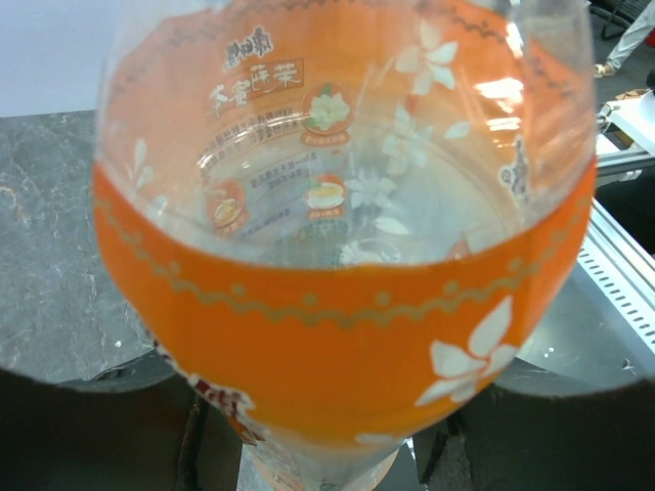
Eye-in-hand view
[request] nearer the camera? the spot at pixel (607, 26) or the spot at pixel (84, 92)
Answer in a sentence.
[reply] In the comparison between the spot at pixel (607, 26) and the spot at pixel (84, 92), the closer to the camera is the spot at pixel (84, 92).
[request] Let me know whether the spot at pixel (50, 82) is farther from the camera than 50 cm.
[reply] Yes.
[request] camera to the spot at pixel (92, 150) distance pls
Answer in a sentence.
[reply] The estimated depth of the spot at pixel (92, 150) from the camera is 62.8 cm.
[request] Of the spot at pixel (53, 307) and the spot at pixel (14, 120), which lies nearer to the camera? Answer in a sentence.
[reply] Out of the spot at pixel (53, 307) and the spot at pixel (14, 120), closest to the camera is the spot at pixel (53, 307).
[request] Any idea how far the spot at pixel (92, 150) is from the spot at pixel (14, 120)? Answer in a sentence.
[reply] The 3D distance between the spot at pixel (92, 150) and the spot at pixel (14, 120) comes to 15.9 cm.
